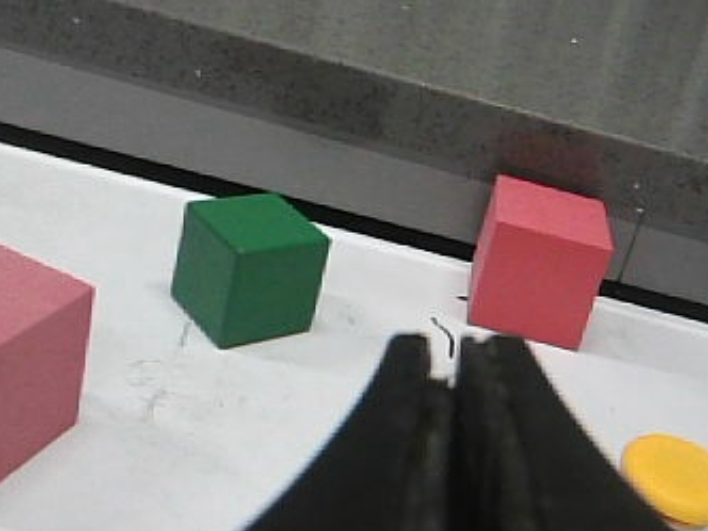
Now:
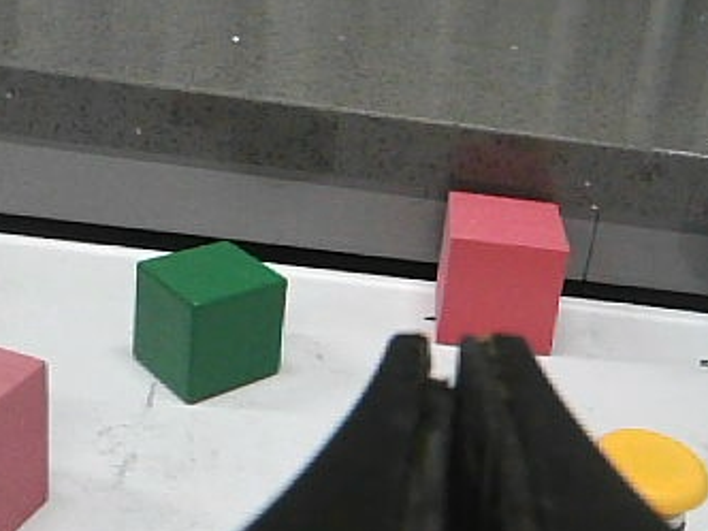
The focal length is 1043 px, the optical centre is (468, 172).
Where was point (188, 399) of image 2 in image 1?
[220, 344]
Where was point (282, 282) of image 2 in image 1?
[325, 242]
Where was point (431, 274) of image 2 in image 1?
[469, 255]
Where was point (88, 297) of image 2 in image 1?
[135, 230]
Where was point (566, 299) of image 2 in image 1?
[601, 298]
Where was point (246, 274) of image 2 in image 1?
[291, 228]
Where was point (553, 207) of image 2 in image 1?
[599, 205]
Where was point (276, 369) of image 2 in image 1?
[308, 327]
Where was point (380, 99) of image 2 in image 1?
[441, 73]
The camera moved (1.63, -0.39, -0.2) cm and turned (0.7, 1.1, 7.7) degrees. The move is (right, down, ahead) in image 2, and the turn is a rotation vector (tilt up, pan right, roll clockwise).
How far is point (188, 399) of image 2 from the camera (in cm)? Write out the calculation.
In image 1: (220, 344)
Lens distortion: small
Without the rotation = (220, 344) rotated by (-0.7, -1.1, -7.7) degrees = (225, 391)
Shift in x = 225 - 188 = 37 px
Pixels from centre = 225 - 468 = -243 px
Depth = (focal length * move right - pixels from centre * move ahead) / shift = (1043 * 1.63 - (-243) * (-0.2)) / 37 = (1700.09 - 48.6) / 37 = 1651.49 / 37 = 44.6 cm
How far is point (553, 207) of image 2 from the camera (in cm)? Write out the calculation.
In image 1: (599, 205)
Lens distortion: small
Without the rotation = (599, 205) rotated by (-0.7, -1.1, -7.7) degrees = (583, 201)
Shift in x = 583 - 553 = 30 px
Pixels from centre = 583 - 468 = 115 px
Depth = (focal length * move right - pixels from centre * move ahead) / shift = (1043 * 1.63 - 115 * (-0.2)) / 30 = (1700.09 - (-23)) / 30 = 1723.09 / 30 = 57.4 cm
